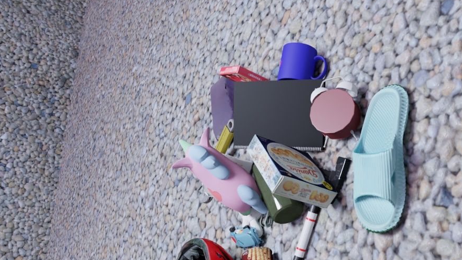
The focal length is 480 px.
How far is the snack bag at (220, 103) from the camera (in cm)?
133.6
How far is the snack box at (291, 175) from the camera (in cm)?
94.6
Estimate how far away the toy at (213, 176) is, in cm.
107.2
